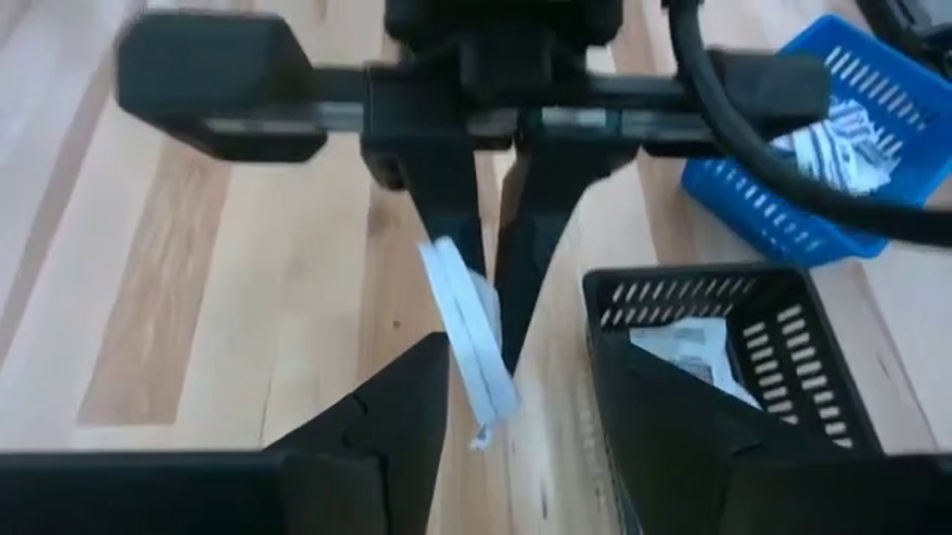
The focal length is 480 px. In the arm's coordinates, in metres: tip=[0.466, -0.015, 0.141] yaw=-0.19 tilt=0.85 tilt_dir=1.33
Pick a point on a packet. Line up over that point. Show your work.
Packet: at (469, 335)
Where the gripper would land: (479, 445)
Gap right in the picture ≈ -0.011 m
Gap up in the picture ≈ 0.010 m
Picture right, in the arm's axes = (cos(yaw), sin(yaw)) = (cos(-0.19), sin(-0.19)) = (0.982, -0.189)
Picture up, in the arm's axes = (-sin(yaw), cos(yaw)) = (0.189, 0.982)
Move = gap right * picture right + gap up * picture up = -0.011 * (0.982, -0.189) + 0.010 * (0.189, 0.982) = (-0.009, 0.012) m
New position = tip + move = (0.466, -0.015) + (-0.009, 0.012) = (0.457, -0.003) m
Distance to move = sqrt((-0.009)^2 + 0.012^2) = 0.015 m
Lined up to begin with (within 0.02 m)? 0.015 < 0.02, so yes
